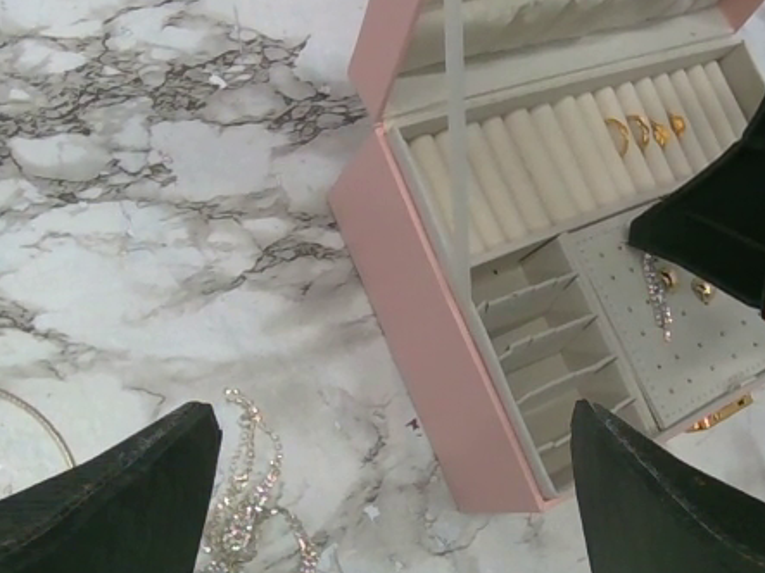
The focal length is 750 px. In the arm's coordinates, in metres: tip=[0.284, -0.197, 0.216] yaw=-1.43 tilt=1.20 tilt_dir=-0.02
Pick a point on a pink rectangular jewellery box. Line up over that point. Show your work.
Pink rectangular jewellery box: pixel (596, 92)
Where the gripper would land: (233, 492)
Offset right in the picture ≈ 0.153 m
Offset up in the picture ≈ 0.193 m
Picture right, in the arm's axes = (cos(yaw), sin(yaw)) = (cos(-1.43), sin(-1.43)) = (0.140, -0.990)
Picture up, in the arm's axes = (-sin(yaw), cos(yaw)) = (0.990, 0.140)
Move = offset right * picture right + offset up * picture up = 0.153 * (0.140, -0.990) + 0.193 * (0.990, 0.140) = (0.212, -0.124) m
New position = tip + move = (0.284, -0.197) + (0.212, -0.124) = (0.496, -0.321) m
Length of the move = sqrt(0.212^2 + (-0.124)^2) = 0.246 m
Lined up to begin with (within 0.02 m)? 0.246 >= 0.02, so no
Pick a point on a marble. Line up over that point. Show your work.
Marble: pixel (26, 130)
Where the gripper would land: (233, 492)
Offset right in the picture ≈ -0.103 m
Offset up in the picture ≈ 0.153 m
Picture right, in the arm's axes = (cos(yaw), sin(yaw)) = (cos(-1.43), sin(-1.43)) = (0.140, -0.990)
Picture up, in the arm's axes = (-sin(yaw), cos(yaw)) = (0.990, 0.140)
Move = offset right * picture right + offset up * picture up = -0.103 * (0.140, -0.990) + 0.153 * (0.990, 0.140) = (0.137, 0.123) m
New position = tip + move = (0.284, -0.197) + (0.137, 0.123) = (0.421, -0.074) m
Length of the move = sqrt(0.137^2 + 0.123^2) = 0.184 m
Lined up to begin with (within 0.02 m)? 0.184 >= 0.02, so no
